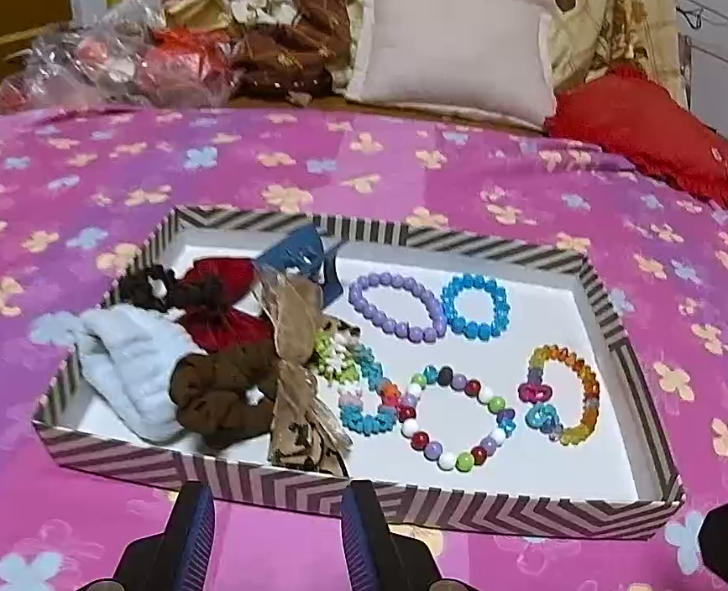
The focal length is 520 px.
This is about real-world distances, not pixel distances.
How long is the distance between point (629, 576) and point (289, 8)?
1.023m

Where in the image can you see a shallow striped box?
(475, 509)

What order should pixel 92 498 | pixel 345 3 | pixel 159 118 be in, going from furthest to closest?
pixel 345 3
pixel 159 118
pixel 92 498

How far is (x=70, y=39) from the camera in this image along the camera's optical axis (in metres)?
0.779

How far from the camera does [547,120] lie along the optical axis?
90.6cm

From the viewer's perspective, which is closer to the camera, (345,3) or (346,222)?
(346,222)

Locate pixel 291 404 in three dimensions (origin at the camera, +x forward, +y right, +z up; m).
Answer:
(0.242, -0.034, -0.052)

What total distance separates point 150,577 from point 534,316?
0.344 m

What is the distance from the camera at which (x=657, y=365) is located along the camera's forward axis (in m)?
0.349

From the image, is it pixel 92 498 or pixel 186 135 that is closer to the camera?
pixel 92 498

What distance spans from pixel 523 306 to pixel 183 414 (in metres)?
0.264

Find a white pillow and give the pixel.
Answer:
[456, 44]

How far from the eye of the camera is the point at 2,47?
1.023 m

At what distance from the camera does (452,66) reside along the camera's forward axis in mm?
904

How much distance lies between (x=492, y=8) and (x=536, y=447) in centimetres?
98.3

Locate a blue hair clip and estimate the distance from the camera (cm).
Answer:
(301,253), 33.0 cm

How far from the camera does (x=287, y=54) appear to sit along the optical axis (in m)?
0.874

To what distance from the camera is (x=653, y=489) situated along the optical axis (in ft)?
0.778

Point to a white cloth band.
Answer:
[133, 358]

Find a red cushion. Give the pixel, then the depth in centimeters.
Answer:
(649, 136), 74.7 centimeters

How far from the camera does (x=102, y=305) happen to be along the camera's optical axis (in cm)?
28.3

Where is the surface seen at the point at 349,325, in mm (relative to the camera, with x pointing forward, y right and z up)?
(328, -9, -19)
